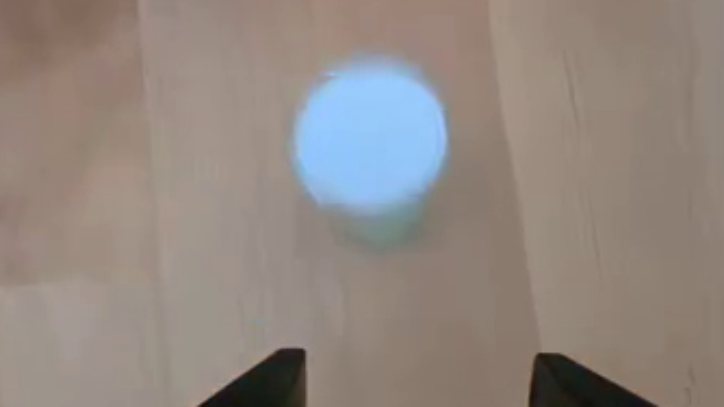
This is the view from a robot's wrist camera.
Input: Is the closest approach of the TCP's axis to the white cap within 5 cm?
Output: Yes
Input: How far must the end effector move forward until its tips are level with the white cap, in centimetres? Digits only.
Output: 3.1
